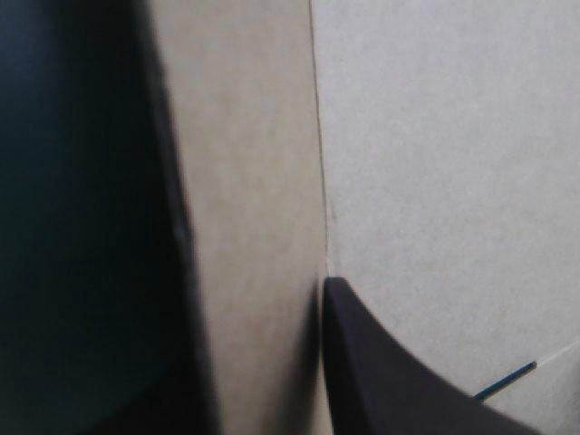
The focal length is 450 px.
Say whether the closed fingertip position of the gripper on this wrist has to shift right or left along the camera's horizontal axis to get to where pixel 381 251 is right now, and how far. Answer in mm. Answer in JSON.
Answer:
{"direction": "right", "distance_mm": 34}

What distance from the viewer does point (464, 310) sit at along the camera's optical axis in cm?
19.7

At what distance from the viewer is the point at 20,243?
10.9 centimetres

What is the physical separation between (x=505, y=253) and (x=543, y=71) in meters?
0.082

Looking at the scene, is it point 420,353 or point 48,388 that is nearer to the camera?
point 48,388

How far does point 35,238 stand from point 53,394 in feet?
0.140

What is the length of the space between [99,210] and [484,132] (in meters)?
0.148

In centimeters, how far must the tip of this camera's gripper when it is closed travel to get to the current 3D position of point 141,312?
4.2

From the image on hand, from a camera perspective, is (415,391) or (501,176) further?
(501,176)

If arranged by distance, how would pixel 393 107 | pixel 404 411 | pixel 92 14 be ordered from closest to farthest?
pixel 404 411
pixel 92 14
pixel 393 107

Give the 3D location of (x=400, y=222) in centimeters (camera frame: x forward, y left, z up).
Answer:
(17.0, -4.3, -1.0)

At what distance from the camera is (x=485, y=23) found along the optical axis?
173 mm

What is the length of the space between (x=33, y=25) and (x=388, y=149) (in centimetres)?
11.3

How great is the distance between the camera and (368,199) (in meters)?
0.160

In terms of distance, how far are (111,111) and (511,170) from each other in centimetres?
16.5

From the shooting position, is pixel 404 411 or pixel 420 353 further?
pixel 420 353

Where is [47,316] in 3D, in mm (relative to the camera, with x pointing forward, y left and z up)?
(115, 60, -31)

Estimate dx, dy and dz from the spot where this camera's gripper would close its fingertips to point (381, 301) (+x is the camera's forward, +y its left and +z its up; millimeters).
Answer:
(52, -35, -9)

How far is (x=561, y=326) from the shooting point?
0.240m

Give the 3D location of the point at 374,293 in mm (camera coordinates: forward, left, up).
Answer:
(169, -33, -37)

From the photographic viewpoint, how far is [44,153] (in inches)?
4.25

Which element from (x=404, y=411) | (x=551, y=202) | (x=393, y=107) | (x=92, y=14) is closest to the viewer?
(x=404, y=411)

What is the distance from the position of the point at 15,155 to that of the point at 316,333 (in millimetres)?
85

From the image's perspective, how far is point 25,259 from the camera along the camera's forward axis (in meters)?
0.110

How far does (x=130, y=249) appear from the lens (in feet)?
0.396

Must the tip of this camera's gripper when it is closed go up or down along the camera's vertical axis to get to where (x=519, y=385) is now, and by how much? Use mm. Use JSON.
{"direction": "down", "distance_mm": 65}

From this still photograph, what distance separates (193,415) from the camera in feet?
0.206
